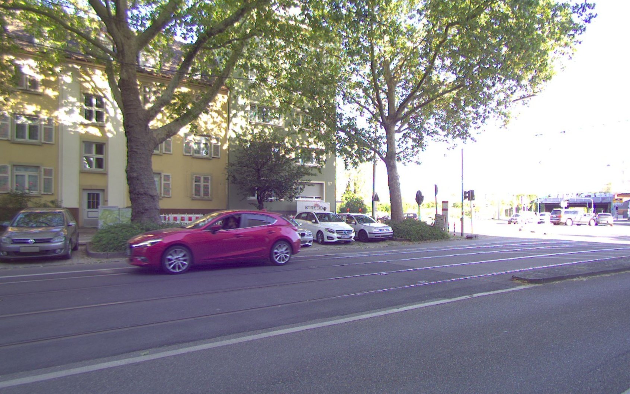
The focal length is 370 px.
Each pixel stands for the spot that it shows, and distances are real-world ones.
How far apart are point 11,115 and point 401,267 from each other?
24174 millimetres

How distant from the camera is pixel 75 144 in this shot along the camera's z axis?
22899mm

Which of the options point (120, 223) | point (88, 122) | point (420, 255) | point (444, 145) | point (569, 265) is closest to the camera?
point (569, 265)

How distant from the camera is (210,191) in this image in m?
27.5

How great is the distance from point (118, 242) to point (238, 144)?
655 inches

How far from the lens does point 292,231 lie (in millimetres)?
10062

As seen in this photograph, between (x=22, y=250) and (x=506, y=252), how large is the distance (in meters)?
15.2

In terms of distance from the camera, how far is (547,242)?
16814 mm

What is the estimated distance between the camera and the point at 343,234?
694 inches

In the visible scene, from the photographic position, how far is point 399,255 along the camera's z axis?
11.5 metres

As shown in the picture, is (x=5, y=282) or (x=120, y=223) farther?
(x=120, y=223)

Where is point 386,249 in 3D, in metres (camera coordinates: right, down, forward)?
(2.62, 1.85, 13.40)

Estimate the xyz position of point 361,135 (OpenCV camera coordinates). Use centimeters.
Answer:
(245, -309, 1952)

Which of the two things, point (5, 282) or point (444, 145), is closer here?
point (5, 282)

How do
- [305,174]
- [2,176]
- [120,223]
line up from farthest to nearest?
1. [305,174]
2. [2,176]
3. [120,223]

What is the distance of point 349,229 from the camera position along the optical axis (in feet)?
58.8

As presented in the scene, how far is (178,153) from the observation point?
2636 cm

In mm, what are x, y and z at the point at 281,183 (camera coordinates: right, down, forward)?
(-2302, -897, 25387)

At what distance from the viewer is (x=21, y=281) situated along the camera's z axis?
282 inches

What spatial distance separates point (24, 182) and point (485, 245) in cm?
2523

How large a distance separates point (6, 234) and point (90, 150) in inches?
566

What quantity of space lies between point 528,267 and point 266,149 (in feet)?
61.3

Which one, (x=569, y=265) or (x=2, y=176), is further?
(x=2, y=176)
